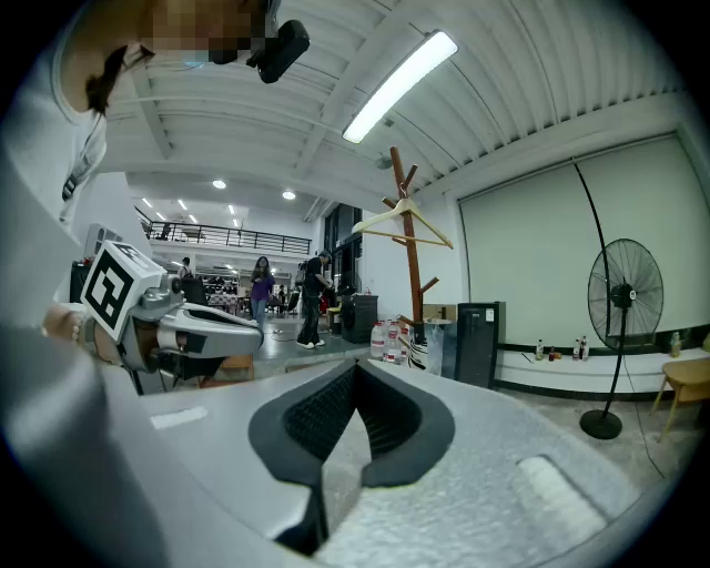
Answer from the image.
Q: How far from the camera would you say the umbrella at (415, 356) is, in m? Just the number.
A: 0.47
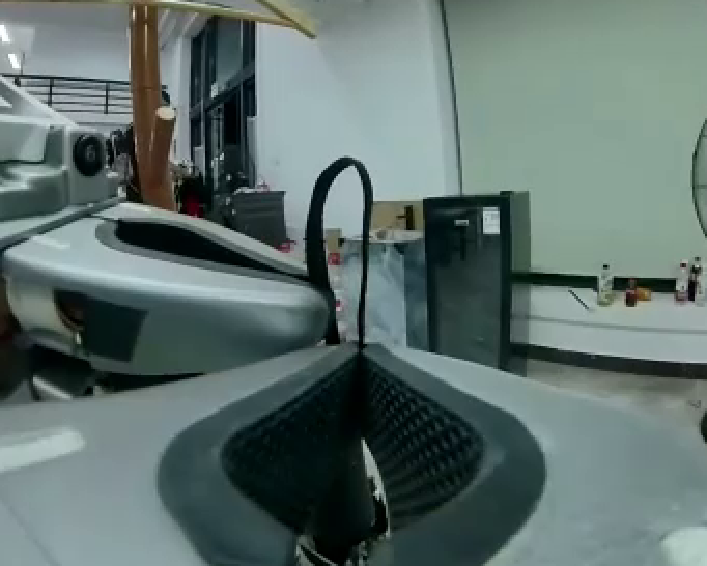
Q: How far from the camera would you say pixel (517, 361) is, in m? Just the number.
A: 1.39
